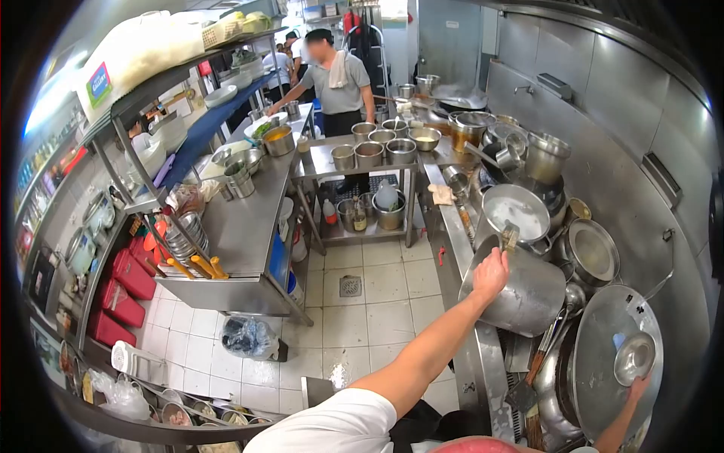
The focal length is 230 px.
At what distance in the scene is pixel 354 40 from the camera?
2.129 m

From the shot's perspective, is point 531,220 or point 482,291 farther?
point 531,220

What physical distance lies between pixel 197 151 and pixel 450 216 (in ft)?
3.540

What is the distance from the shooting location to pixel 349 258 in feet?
5.832

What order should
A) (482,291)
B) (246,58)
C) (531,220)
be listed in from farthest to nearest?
1. (246,58)
2. (531,220)
3. (482,291)

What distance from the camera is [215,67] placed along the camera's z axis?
6.541 ft

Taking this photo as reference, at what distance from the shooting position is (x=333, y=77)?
4.632 ft

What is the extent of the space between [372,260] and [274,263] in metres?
0.832

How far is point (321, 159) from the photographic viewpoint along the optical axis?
3.219 metres

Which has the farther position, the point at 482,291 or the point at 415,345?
the point at 482,291

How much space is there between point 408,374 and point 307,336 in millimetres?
1357

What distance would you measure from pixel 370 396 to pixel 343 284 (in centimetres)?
150.2

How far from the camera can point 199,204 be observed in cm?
96.5

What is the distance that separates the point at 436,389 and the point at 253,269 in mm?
1236

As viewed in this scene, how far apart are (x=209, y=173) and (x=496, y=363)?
1.750 m

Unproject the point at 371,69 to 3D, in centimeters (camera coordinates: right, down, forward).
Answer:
(-0.9, -182.3, 232.8)

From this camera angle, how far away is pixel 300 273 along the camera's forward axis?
1.542 m

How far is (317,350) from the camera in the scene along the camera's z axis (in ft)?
4.444

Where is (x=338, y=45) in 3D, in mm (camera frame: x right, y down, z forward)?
(-686, -3543, 3618)

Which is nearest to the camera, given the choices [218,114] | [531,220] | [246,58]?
[531,220]

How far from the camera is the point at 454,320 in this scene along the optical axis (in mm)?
360

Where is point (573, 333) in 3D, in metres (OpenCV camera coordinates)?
(0.661, 0.360, 0.487)
